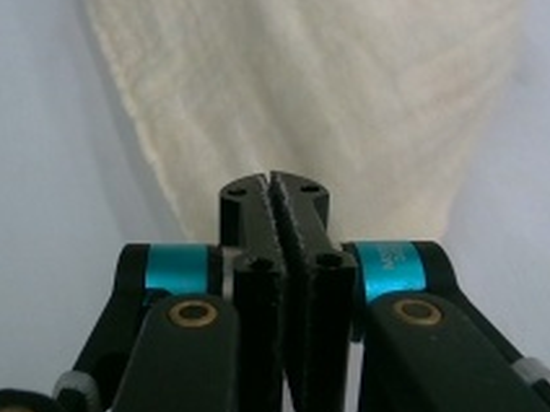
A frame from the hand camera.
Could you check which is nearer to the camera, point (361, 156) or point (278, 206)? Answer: point (278, 206)
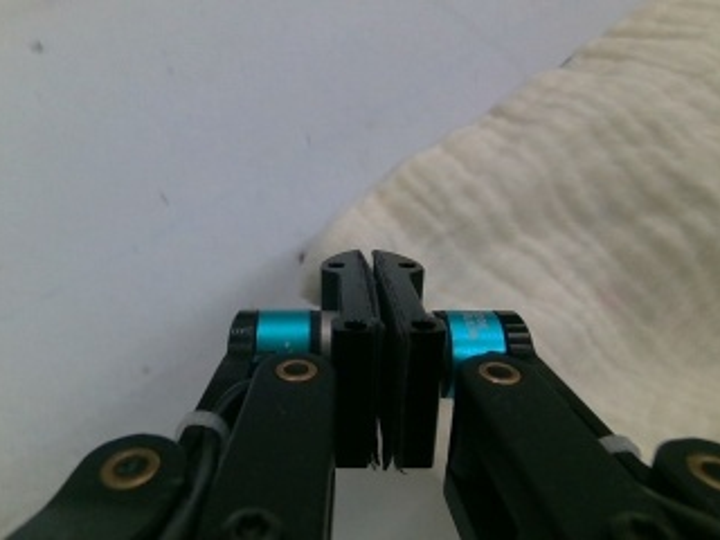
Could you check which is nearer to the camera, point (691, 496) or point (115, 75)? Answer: point (691, 496)
